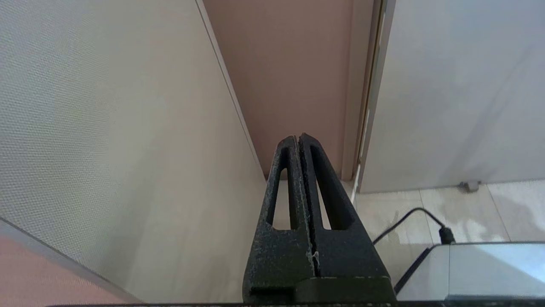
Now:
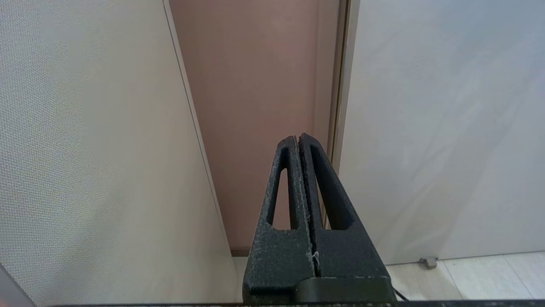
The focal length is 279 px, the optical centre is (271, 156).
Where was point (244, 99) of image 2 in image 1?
[269, 12]
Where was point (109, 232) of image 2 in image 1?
[133, 179]
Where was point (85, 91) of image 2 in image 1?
[71, 23]
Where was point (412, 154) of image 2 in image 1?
[471, 70]
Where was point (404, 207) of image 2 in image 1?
[451, 130]
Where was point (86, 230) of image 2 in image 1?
[107, 181]
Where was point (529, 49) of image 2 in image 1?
out of view
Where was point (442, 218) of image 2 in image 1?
[494, 142]
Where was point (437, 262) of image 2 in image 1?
[480, 186]
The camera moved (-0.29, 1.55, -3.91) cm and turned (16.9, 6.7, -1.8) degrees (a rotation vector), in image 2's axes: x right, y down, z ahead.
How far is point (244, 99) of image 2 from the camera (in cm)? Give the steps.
In image 1: (269, 12)
Lens distortion: small
With the camera's turn undone = (269, 12) rotated by (-16.9, -6.7, 1.8) degrees = (241, 104)
Parallax in y = 104 - 99 = 5 px, too small to triangulate
Depth by eye ≈ 60.9 cm
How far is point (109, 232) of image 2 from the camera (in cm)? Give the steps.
In image 1: (133, 179)
Lens distortion: small
With the camera's turn undone = (133, 179) rotated by (-16.9, -6.7, 1.8) degrees = (75, 266)
Parallax in x = 75 - 109 = -34 px
Pixels from centre = 75 - 271 = -196 px
Depth = (focal length * move right - pixels from centre * move ahead) / parallax = (279 * (-0.29) - (-196) * (-3.91)) / (-34) = (-80.91 - 766.36) / (-34) = -847.27 / (-34) = 24.9 cm
